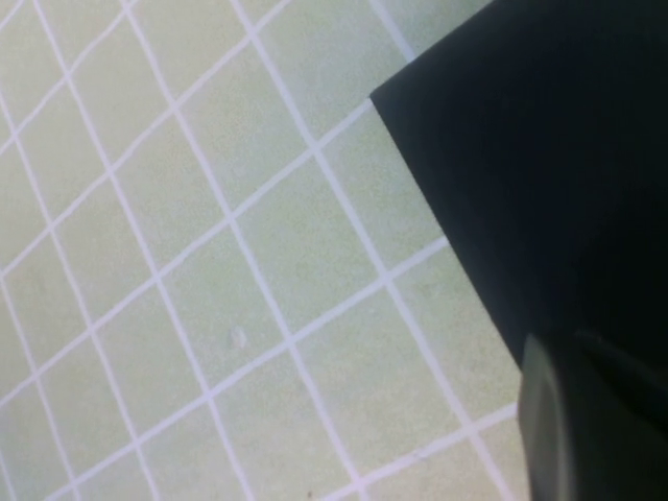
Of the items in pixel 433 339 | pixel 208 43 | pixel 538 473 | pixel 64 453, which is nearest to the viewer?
pixel 538 473

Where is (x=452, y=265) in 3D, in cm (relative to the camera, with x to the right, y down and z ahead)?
(3.3, 0.0, 17.2)

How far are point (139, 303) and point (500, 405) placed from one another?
5.20 inches

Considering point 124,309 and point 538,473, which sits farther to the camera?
point 124,309

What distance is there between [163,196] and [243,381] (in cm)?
7.2

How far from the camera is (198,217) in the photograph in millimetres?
216

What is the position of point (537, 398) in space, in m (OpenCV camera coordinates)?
(0.035, 0.023, 0.109)

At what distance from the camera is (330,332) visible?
18.8cm

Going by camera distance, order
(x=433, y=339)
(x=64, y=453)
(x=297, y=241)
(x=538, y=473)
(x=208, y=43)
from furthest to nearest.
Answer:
(x=64, y=453), (x=208, y=43), (x=297, y=241), (x=433, y=339), (x=538, y=473)

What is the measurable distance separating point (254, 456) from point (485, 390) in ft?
0.260

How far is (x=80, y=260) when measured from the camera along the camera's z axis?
24.5 cm

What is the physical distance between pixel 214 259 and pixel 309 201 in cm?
4.1

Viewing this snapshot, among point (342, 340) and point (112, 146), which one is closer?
point (342, 340)

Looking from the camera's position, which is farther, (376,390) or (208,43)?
(208,43)

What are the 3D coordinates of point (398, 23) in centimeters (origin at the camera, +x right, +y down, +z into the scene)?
(1.9, -6.9, 18.2)

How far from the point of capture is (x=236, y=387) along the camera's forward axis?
0.205 metres

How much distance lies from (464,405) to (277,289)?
0.067 metres

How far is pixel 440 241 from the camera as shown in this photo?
0.569 feet

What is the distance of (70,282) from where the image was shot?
248 millimetres

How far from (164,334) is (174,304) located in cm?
1.2

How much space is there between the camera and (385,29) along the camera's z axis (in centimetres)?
18.4

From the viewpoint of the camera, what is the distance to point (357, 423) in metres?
0.183

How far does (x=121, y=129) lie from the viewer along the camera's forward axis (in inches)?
9.31
